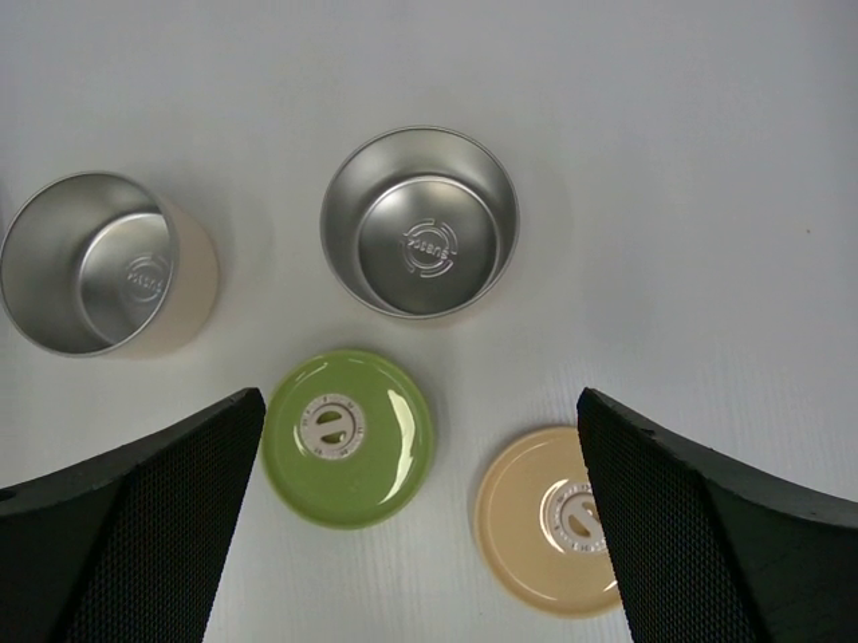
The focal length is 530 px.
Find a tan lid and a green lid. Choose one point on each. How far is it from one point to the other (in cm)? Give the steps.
Tan lid: at (540, 536), depth: about 32.7 cm
Green lid: at (346, 438), depth: about 34.2 cm
Offset in the image plane: about 13.7 cm
Depth offset = 34.2 - 32.7 = 1.5 cm
Straight-line distance = sqrt(offset in the image plane^2 + depth offset^2) = sqrt(13.7^2 + 1.5^2) = 13.8 cm
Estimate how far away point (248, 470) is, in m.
0.142
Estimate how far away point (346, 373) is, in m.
0.346
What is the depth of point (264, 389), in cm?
35.9
